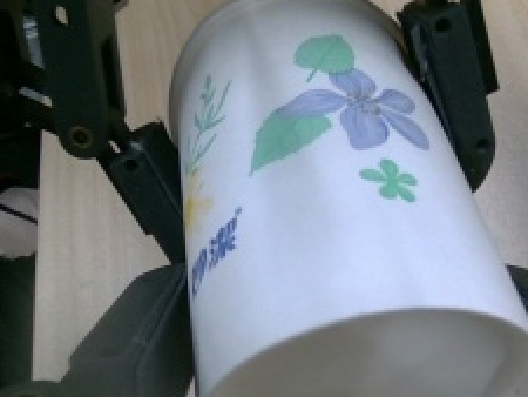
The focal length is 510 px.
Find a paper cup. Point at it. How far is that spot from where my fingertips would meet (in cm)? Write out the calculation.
Where the fingertips would meet: at (335, 297), depth: about 11.2 cm
Paper cup: at (369, 353), depth: about 6.0 cm
Ahead = object depth - fingertip depth = 6.0 - 11.2 = -5.2 cm
Right of the fingertips: about 0.0 cm
Down from the fingertips: about 0.4 cm
Straight-line distance = sqrt(ahead^2 + right^2 + down^2) = sqrt((-5.2)^2 + 0.0^2 + 0.4^2) = 5.2 cm
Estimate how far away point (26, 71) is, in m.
0.100
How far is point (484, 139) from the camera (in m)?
0.110
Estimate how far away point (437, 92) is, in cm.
10.4
